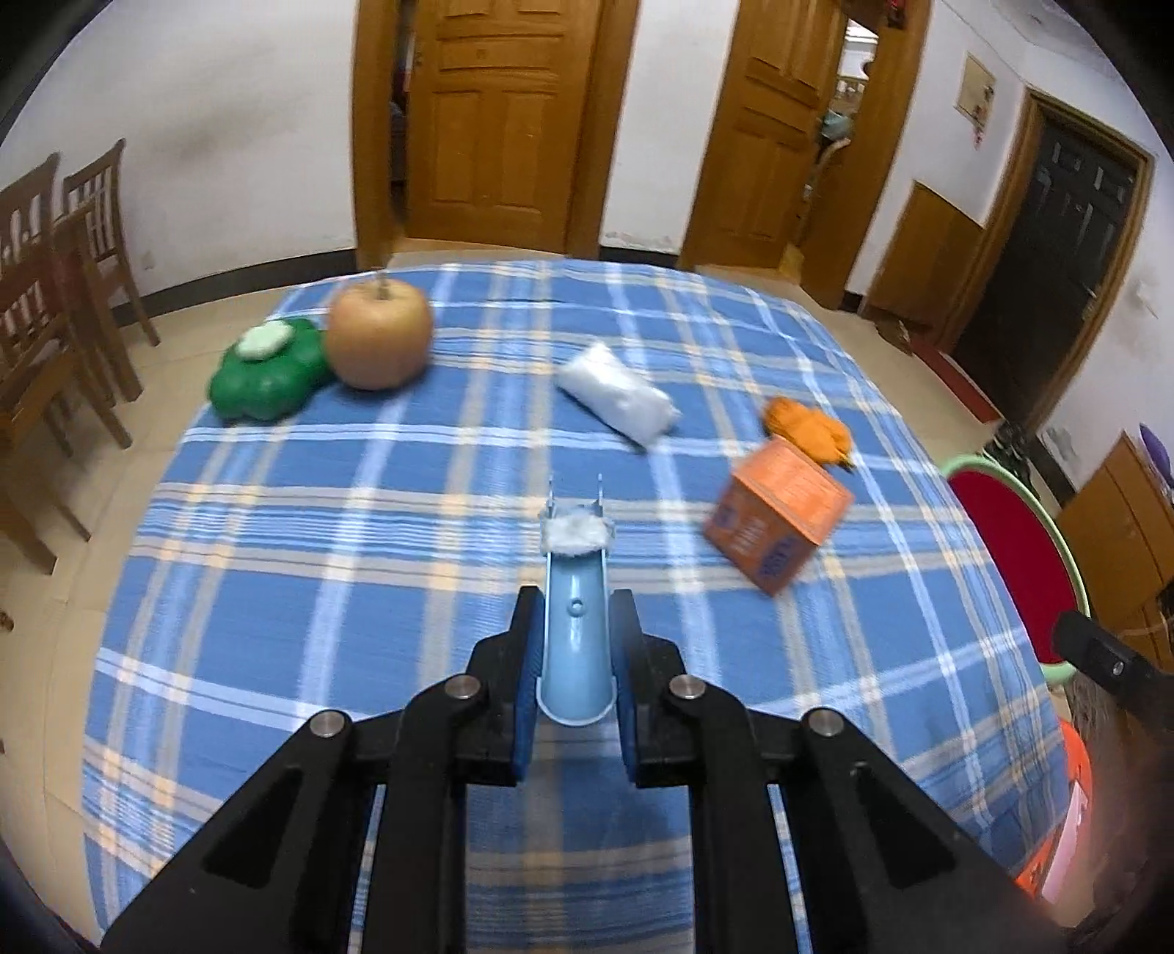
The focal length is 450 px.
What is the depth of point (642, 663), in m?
0.085
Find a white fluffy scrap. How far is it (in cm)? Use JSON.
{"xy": [577, 534], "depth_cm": 12.8}
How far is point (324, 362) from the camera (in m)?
0.241
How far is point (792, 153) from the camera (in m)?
1.672
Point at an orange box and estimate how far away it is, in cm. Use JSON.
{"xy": [775, 514], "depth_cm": 17.0}
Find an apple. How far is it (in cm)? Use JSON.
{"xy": [378, 335], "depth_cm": 21.6}
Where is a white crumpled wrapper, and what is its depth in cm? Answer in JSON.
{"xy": [617, 393], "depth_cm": 24.0}
